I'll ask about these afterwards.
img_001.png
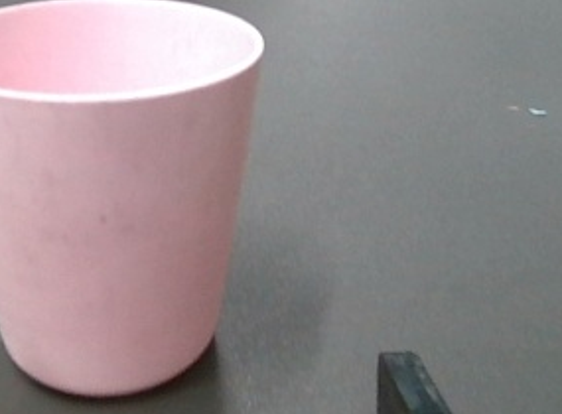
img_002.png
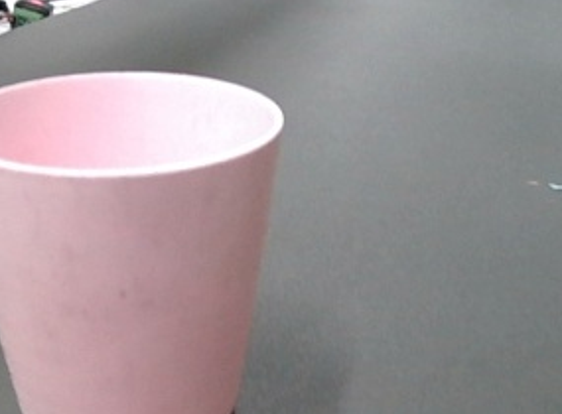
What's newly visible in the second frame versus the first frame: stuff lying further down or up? Up.
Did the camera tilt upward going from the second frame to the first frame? No.
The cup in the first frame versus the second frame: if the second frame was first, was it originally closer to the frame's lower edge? Yes.
